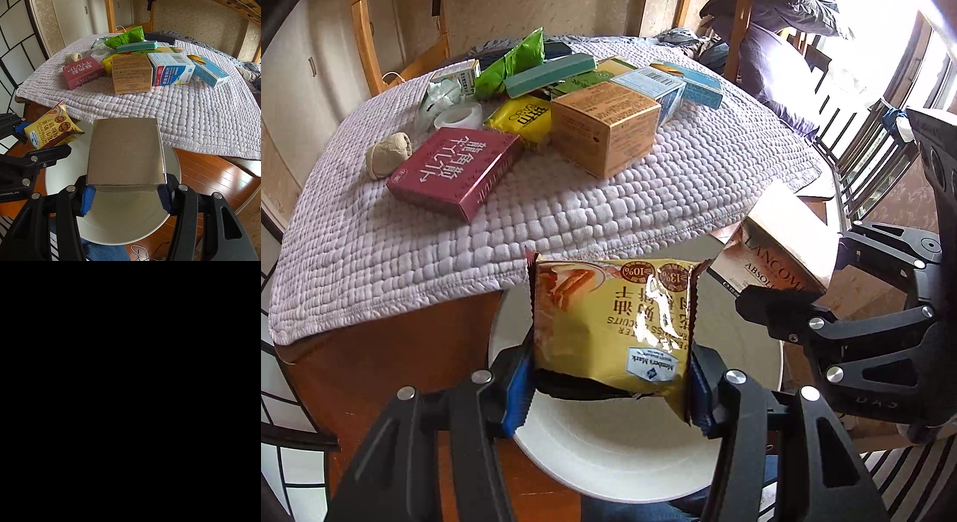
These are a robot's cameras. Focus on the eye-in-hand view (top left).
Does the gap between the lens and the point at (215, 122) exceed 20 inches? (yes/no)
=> no
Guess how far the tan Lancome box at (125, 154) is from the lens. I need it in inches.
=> ~3.2 inches
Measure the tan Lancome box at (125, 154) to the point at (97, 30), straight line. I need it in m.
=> ~2.012 metres
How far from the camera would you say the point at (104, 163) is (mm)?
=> ~78 millimetres
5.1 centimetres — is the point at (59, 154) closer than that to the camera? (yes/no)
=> no
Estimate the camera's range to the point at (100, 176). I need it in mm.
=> ~74 millimetres
